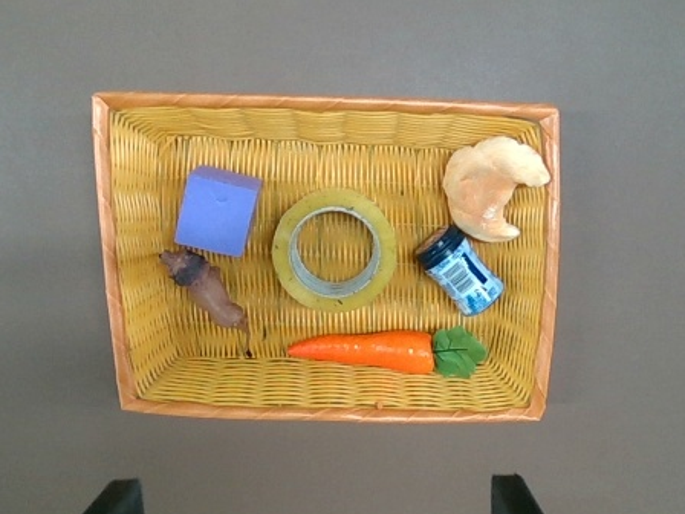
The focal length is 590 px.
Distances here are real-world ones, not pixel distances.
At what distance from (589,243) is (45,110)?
539mm

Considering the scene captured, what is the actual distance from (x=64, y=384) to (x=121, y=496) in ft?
1.731

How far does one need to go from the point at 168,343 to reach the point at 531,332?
34.9cm

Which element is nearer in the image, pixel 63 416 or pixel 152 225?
pixel 152 225

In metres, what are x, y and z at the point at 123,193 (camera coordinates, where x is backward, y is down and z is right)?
(-0.521, -0.055, -0.191)

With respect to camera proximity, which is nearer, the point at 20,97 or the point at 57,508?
the point at 20,97

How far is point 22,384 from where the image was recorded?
0.606 meters

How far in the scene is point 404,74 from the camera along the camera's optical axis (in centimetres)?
55.6

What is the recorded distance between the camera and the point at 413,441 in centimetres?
61.0

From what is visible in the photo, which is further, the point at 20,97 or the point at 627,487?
the point at 627,487

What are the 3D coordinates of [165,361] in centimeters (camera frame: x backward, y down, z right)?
(-57.9, 10.3, -17.2)

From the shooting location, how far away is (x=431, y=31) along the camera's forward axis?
0.550 meters

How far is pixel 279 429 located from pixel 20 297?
0.951 ft

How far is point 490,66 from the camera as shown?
554 mm

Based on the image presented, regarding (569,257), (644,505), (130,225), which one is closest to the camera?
(130,225)

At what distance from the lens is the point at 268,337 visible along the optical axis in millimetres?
591

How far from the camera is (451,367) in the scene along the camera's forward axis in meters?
0.563

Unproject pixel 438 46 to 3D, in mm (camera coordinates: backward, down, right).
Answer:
(-551, -195, 89)

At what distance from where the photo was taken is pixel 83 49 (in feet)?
1.826

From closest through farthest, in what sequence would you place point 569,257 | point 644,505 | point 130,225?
1. point 130,225
2. point 569,257
3. point 644,505

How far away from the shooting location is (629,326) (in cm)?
58.9

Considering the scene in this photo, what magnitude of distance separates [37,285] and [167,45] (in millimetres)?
267

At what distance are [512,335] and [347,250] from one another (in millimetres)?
179
